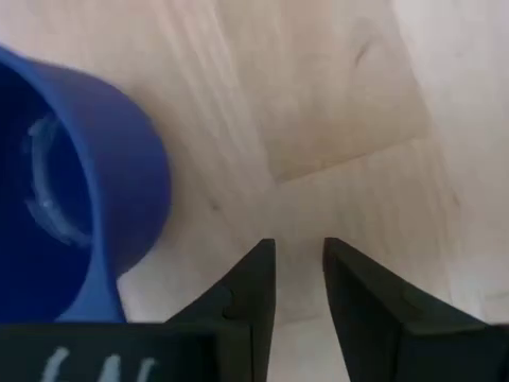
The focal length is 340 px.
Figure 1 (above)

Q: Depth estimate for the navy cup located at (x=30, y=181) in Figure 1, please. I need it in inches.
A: 4.8 inches
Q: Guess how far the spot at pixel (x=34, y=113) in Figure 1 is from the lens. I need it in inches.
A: 4.5 inches
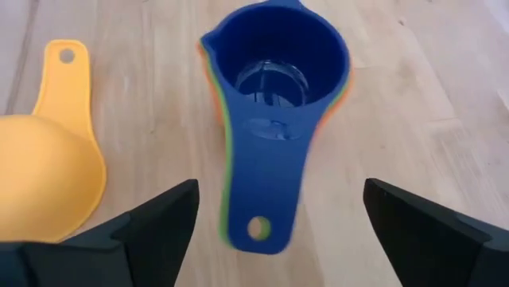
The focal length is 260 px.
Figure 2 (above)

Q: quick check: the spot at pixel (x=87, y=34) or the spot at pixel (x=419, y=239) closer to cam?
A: the spot at pixel (x=419, y=239)
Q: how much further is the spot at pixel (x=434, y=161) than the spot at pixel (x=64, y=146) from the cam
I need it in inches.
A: 1.9 inches
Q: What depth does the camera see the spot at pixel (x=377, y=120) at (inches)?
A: 7.5 inches
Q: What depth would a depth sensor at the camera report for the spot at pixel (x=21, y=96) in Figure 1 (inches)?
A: 4.2 inches
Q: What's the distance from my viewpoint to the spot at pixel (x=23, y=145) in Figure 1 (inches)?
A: 4.7 inches
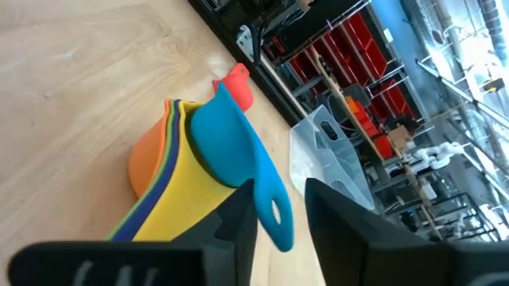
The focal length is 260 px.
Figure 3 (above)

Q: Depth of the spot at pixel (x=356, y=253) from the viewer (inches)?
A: 2.5 inches
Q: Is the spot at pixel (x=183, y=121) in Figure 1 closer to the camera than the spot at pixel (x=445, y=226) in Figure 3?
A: yes
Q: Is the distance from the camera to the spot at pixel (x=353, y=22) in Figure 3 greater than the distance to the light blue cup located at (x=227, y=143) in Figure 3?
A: yes
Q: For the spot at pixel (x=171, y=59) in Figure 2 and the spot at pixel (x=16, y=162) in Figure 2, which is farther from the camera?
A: the spot at pixel (x=171, y=59) in Figure 2
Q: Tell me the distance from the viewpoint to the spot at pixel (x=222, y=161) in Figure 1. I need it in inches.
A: 4.4 inches
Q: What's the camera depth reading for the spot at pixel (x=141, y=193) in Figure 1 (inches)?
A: 3.6 inches
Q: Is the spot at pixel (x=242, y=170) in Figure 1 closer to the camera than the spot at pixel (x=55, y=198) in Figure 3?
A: yes
